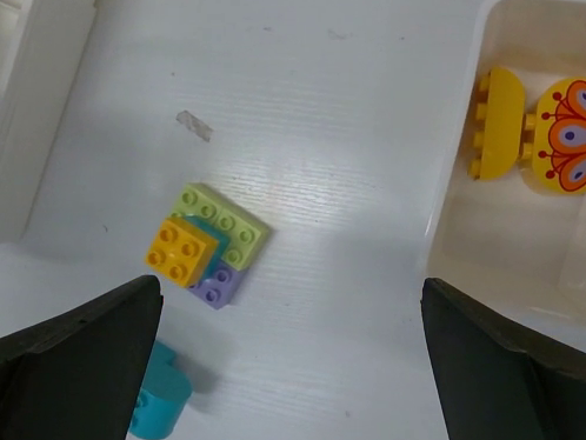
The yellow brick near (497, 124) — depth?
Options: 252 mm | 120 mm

252 mm

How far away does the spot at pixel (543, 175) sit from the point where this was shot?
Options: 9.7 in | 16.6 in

9.7 in

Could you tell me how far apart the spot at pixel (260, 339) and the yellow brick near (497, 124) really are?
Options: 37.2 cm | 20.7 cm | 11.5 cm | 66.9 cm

20.7 cm

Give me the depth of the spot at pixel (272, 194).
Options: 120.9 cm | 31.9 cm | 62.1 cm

31.9 cm

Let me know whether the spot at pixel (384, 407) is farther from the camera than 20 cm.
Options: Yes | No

Yes

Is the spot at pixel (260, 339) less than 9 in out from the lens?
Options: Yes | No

No

